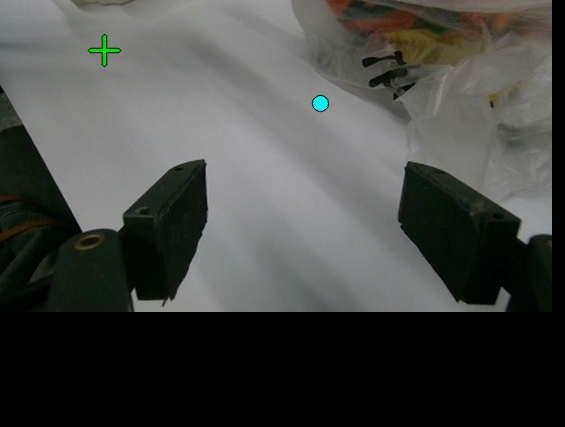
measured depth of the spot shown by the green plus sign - 29.3 cm
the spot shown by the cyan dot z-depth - 21.9 cm
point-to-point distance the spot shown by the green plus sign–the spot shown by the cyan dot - 23.6 cm
